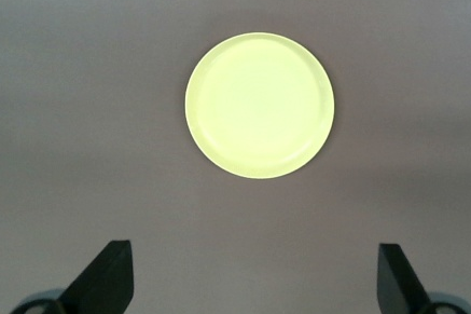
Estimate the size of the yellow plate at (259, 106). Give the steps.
Physical size ≈ 18.3 cm
Edge pixels: (185, 105), (333, 105)
Size in the image = 333 − 185 = 148 px
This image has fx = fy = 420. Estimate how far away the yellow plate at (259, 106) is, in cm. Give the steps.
Distance from the camera = focal length × physical size / size in the image = 420 × 18.3 / 148 = 51.9 cm
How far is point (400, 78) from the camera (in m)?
0.522
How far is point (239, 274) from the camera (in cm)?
57.4
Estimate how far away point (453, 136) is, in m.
0.536
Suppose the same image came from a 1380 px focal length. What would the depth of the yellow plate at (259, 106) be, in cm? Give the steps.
Distance from the camera = focal length × physical size / size in the image = 1380 × 18.3 / 148 = 170.6 cm
